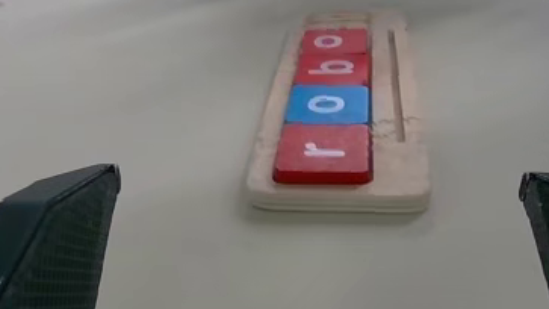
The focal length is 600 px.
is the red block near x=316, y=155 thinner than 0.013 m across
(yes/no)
no
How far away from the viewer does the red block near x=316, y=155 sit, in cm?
20.0
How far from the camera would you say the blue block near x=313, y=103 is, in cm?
23.1
